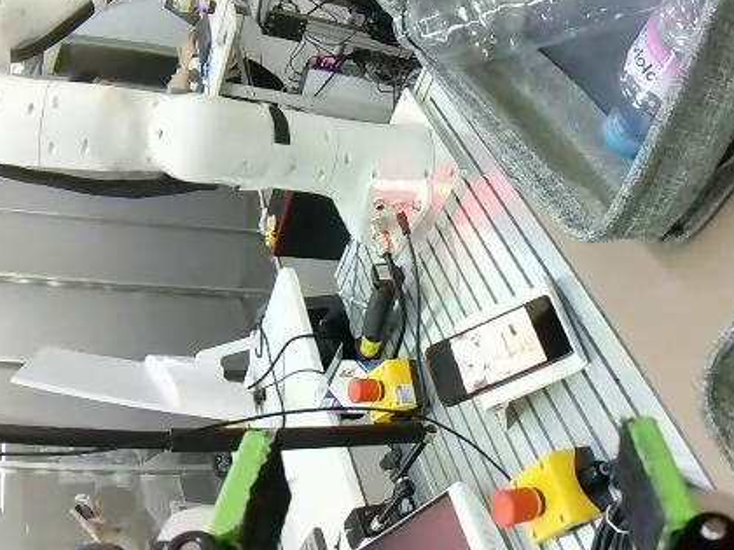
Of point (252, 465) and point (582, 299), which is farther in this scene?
point (582, 299)

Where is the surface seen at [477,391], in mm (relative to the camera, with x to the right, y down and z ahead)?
(112, 120, 628)

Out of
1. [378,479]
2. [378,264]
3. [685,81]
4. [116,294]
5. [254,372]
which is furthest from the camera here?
[116,294]

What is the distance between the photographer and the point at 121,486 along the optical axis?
2847mm

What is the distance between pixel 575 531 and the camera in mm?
591

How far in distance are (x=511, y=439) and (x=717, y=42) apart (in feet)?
1.788

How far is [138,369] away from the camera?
40.87 inches

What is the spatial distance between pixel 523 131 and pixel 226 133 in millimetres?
457

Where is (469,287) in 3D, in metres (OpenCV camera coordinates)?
(0.130, 0.016, 0.794)

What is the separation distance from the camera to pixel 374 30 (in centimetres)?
223.9

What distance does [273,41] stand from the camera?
2202 mm

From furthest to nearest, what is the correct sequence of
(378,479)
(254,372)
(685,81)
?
1. (254,372)
2. (378,479)
3. (685,81)

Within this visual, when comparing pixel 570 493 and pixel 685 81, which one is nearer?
pixel 685 81

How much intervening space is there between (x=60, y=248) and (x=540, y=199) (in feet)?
13.292

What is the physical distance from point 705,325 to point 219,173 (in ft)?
2.008

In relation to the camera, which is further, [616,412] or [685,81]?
[616,412]

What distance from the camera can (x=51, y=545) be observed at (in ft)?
8.286

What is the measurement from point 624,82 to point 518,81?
0.162m

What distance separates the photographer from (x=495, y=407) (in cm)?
63.5

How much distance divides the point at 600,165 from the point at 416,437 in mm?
407

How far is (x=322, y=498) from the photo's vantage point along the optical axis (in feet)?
3.100

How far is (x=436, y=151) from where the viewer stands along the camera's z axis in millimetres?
873

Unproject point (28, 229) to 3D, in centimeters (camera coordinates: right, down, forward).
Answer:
(-226.0, -28.2, 378.0)
